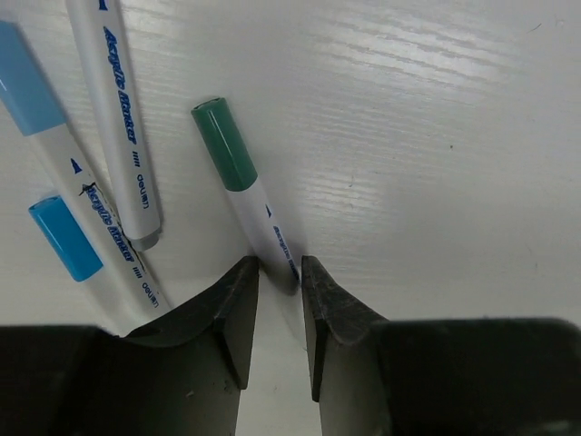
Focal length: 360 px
Query: Estimate depth: the point at 503,65. (Unit: millimetres) Number only.
Result: 126
Query: Estimate depth: the point at 524,244. (Unit: millimetres) Number only.
Result: 165
Query: Estimate depth: the point at 441,116. (Unit: millimetres) Number only.
Result: 131
Query: Estimate depth: the point at 250,218. (Unit: millimetres) Number only.
Result: 135
Query: Estimate depth: the point at 111,25. (Unit: millimetres) Number only.
Result: 100
